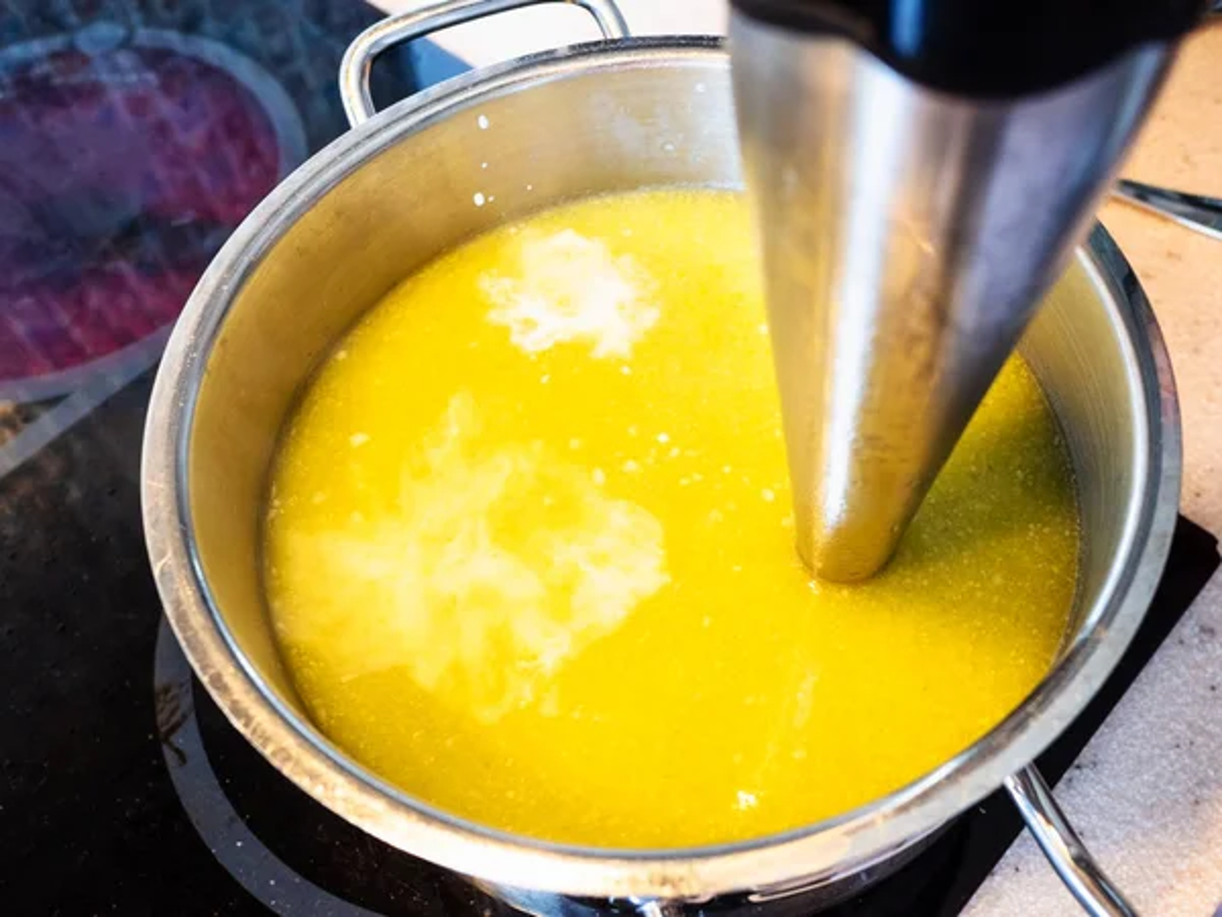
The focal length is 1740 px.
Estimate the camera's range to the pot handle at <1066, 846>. The camera is 43.8 cm from the pot handle at <1066, 846>.
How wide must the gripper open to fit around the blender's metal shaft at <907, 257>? About 5.5 cm.
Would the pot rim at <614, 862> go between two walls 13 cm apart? no
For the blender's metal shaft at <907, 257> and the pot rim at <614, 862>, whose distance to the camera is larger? The pot rim is the more distant one.
